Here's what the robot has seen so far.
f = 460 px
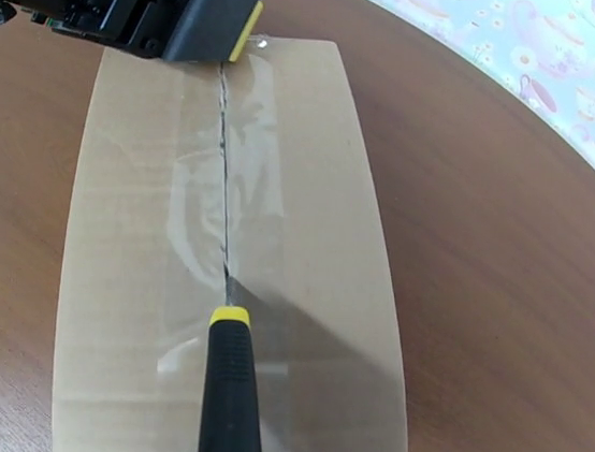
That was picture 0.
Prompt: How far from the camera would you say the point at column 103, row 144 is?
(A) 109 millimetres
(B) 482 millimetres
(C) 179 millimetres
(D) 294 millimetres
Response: C

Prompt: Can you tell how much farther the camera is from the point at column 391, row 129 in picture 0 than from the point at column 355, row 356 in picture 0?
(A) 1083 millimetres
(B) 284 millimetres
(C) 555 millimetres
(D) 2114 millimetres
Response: B

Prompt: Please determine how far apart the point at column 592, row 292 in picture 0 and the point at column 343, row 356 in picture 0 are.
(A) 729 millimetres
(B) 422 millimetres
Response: B

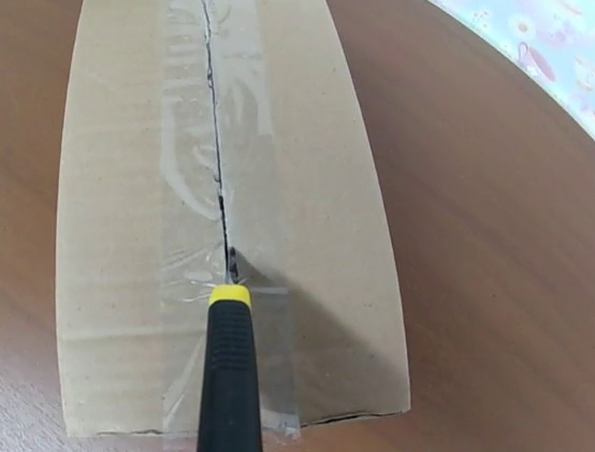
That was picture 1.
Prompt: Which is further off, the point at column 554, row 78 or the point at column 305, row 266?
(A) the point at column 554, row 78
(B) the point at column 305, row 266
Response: A

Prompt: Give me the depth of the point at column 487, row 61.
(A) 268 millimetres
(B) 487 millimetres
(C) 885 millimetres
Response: B

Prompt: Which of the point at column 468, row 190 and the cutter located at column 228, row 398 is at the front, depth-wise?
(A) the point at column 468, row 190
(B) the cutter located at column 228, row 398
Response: B

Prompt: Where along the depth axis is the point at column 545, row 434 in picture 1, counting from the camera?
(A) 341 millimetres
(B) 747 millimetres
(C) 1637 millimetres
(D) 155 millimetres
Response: A

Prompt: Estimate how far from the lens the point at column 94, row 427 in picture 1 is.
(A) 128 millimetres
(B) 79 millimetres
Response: A

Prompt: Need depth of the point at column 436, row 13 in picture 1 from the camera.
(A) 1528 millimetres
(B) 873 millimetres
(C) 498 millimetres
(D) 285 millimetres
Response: C

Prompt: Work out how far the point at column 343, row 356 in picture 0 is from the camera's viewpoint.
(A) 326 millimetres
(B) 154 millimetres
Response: B

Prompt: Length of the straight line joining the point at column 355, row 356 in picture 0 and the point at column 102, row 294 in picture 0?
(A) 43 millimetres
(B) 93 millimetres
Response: B

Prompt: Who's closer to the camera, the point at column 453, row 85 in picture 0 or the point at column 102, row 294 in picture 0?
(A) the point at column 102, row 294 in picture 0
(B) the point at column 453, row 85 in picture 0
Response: A

